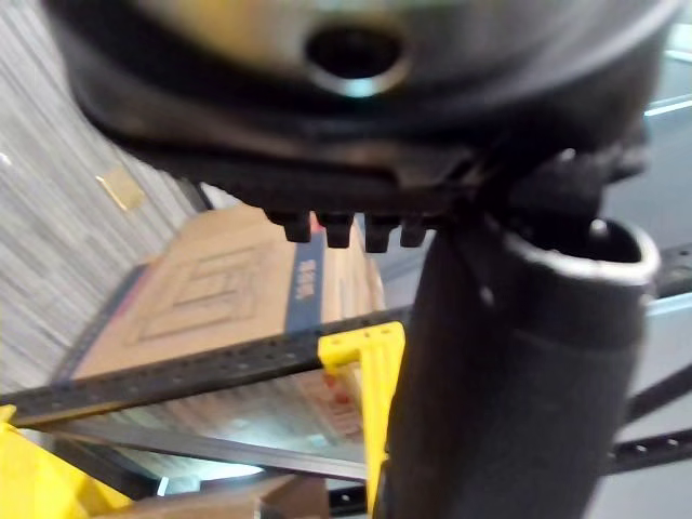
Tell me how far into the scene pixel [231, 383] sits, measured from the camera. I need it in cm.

That's 39.0 cm.

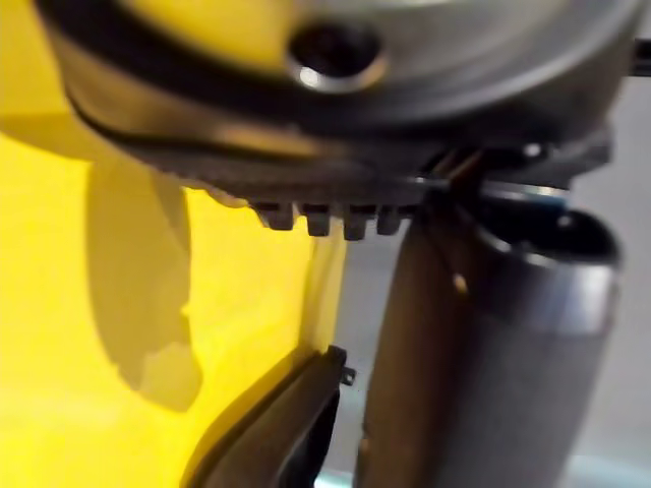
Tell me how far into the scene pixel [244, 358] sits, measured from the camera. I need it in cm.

That's 17.8 cm.

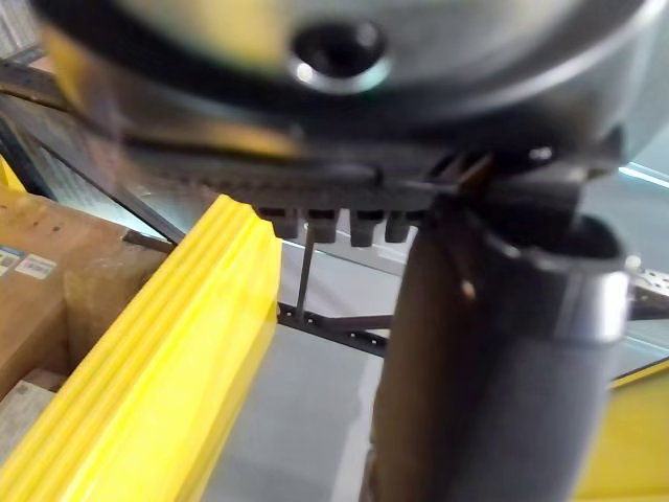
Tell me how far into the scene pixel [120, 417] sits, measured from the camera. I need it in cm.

That's 22.2 cm.

